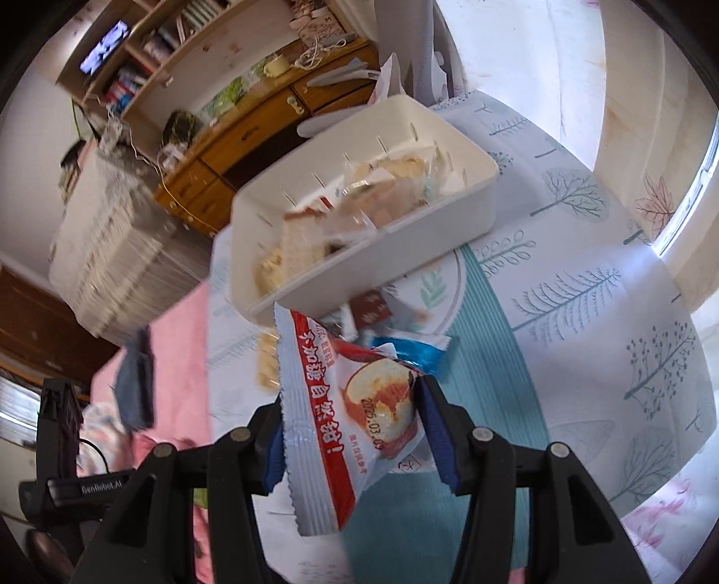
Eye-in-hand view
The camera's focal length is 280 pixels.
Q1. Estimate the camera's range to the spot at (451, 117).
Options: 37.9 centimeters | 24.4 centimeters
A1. 37.9 centimeters

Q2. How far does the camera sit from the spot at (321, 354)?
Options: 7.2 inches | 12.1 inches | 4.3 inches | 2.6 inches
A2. 4.3 inches

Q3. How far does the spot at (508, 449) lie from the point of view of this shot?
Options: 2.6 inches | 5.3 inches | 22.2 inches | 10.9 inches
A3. 2.6 inches

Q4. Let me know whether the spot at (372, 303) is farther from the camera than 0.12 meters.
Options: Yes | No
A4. Yes

